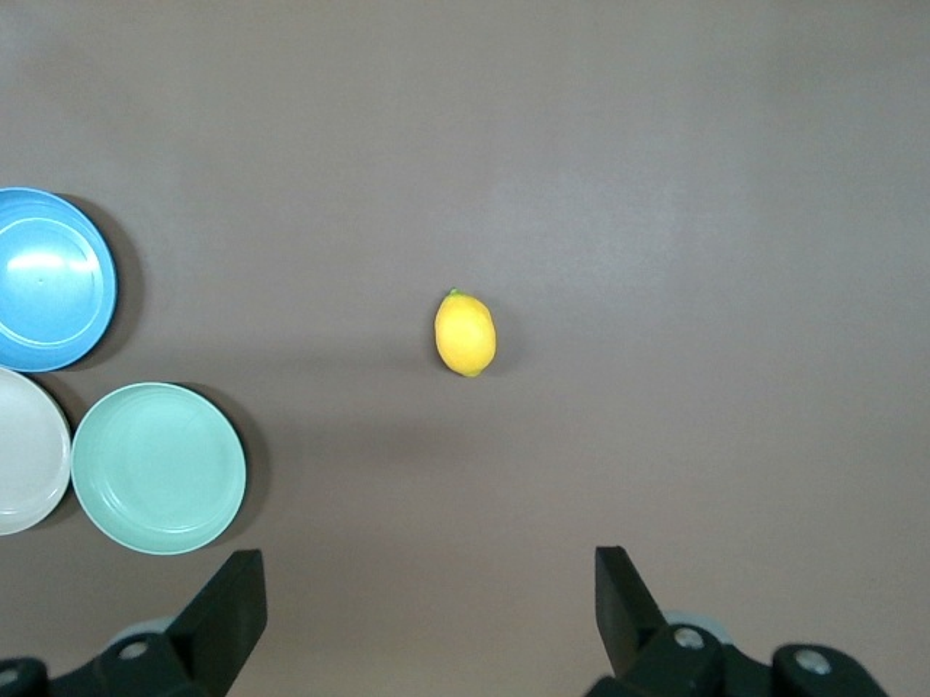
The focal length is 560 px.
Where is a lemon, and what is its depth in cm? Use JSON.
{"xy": [467, 337], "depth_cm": 55.5}
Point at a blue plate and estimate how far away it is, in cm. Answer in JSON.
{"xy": [55, 262], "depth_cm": 60.4}
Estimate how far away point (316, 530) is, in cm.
63.7
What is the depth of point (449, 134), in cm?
58.5
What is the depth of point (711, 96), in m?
0.571
